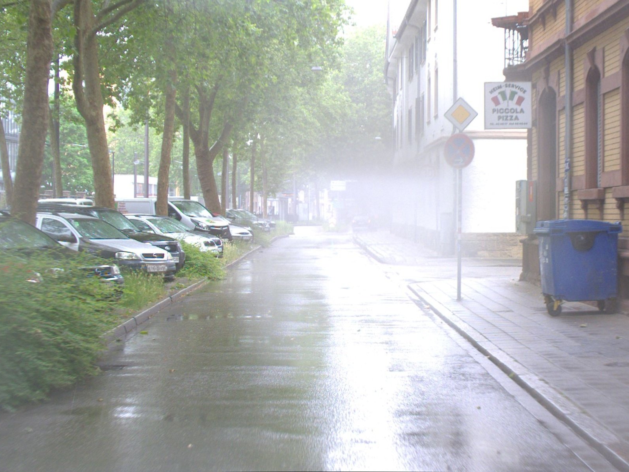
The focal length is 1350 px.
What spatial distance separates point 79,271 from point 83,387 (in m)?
2.16

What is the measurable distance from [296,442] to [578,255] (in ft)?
33.7

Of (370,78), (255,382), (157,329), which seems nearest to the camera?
(255,382)

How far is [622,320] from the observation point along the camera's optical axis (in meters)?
18.1

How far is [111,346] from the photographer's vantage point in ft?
44.5

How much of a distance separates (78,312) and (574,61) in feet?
41.8

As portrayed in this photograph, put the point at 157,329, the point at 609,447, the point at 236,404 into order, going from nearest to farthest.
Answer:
the point at 609,447 → the point at 236,404 → the point at 157,329

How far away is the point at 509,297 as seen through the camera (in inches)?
899

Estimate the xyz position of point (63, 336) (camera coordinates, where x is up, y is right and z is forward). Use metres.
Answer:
(-0.85, -2.13, 11.48)

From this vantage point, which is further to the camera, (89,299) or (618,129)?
(618,129)

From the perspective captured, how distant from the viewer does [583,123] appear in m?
22.4

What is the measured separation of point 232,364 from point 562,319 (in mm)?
6397

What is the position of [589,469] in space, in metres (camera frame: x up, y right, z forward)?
(-1.39, 1.65, 8.04)

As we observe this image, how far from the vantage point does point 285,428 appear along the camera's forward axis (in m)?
9.48

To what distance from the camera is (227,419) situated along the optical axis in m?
10.1

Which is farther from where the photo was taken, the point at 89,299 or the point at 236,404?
the point at 89,299

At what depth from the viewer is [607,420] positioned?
9.50m

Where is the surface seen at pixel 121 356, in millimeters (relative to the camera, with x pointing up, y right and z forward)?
(-1272, -2055, 14390)

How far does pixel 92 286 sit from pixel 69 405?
9.53ft

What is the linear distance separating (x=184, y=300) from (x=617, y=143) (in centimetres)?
788

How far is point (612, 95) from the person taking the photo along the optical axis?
21.1 meters

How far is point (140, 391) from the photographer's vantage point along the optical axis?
37.8 feet

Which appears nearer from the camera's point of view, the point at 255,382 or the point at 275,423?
the point at 275,423
